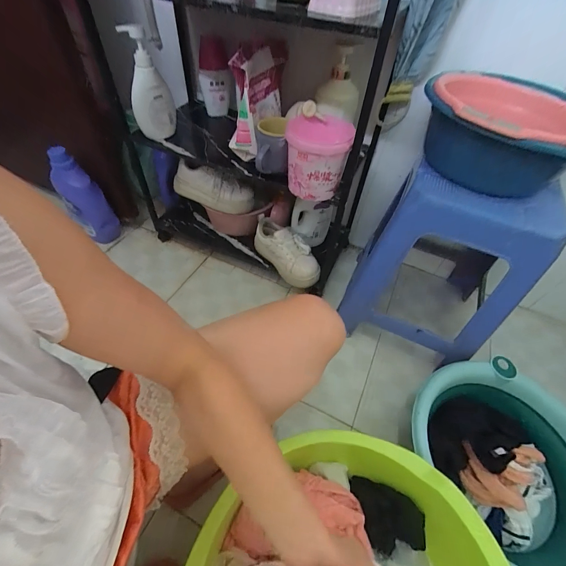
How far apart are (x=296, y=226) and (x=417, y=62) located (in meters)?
0.478

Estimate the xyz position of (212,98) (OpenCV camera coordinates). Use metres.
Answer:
(-0.194, -0.507, 0.814)

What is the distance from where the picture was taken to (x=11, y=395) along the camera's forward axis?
18.5 centimetres

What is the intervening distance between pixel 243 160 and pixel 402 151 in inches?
16.72

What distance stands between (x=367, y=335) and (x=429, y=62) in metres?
0.654

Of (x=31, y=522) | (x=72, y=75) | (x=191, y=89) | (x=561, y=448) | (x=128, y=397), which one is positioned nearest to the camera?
(x=31, y=522)

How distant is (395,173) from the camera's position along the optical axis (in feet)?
2.846

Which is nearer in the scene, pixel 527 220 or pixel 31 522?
pixel 31 522

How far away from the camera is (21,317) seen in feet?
0.603

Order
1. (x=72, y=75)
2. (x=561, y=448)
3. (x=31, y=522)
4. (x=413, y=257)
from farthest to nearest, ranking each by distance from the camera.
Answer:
(x=413, y=257) → (x=72, y=75) → (x=561, y=448) → (x=31, y=522)

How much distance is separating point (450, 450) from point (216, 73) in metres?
1.018

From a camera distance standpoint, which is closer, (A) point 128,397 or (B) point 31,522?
(B) point 31,522

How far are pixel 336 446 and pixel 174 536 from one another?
34.2 centimetres

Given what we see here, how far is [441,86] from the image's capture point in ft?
1.844

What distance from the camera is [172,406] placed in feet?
1.278

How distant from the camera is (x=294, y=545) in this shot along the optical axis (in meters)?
0.297

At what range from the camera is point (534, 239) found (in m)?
0.494

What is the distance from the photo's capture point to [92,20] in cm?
58.6

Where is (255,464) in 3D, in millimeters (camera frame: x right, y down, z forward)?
(-30, 201, 329)

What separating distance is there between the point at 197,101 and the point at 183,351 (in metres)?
0.849

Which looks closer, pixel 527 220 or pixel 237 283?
pixel 527 220

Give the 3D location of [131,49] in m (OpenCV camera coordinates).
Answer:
(-0.312, -0.481, 0.612)

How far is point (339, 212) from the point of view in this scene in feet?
2.752
